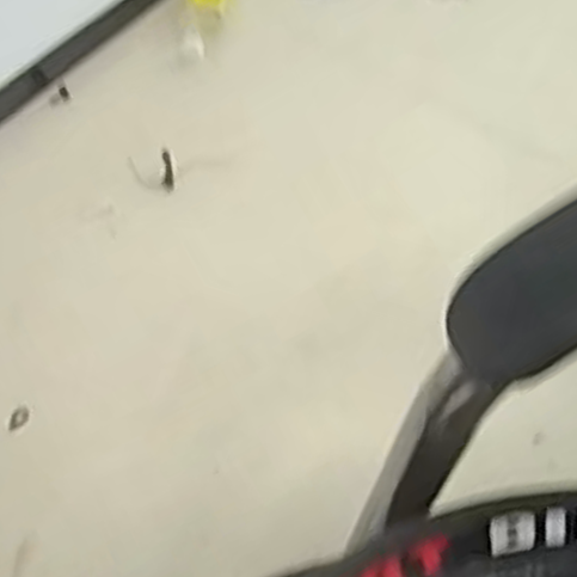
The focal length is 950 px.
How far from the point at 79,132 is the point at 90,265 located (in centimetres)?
20.3

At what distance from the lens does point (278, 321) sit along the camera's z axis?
102.3cm

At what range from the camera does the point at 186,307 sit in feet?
3.443

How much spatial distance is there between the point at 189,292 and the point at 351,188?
0.236 meters

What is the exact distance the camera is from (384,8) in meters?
1.321

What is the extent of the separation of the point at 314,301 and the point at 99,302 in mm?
239

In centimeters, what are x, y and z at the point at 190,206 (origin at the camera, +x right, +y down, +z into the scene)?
(-11.7, -9.9, 113.2)

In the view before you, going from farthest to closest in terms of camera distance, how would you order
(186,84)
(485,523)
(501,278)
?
(186,84) > (485,523) > (501,278)

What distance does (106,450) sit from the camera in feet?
3.159

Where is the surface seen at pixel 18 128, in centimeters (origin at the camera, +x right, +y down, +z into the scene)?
(-34.3, -20.4, 120.1)

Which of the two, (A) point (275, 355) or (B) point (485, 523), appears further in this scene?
(A) point (275, 355)

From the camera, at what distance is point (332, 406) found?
0.943 meters

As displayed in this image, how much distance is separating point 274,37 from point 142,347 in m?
0.514

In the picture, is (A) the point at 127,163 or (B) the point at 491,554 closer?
(B) the point at 491,554

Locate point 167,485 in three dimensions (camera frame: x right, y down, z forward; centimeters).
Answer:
(-11.6, 18.9, 93.2)

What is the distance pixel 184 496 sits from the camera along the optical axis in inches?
36.24

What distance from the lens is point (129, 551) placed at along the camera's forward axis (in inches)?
35.37

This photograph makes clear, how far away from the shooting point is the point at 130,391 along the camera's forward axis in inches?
39.19

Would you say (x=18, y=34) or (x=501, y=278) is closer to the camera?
(x=501, y=278)

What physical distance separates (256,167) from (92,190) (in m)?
0.198

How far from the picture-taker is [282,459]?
922 mm

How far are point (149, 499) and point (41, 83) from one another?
0.627m

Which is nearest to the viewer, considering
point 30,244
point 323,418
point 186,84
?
point 323,418
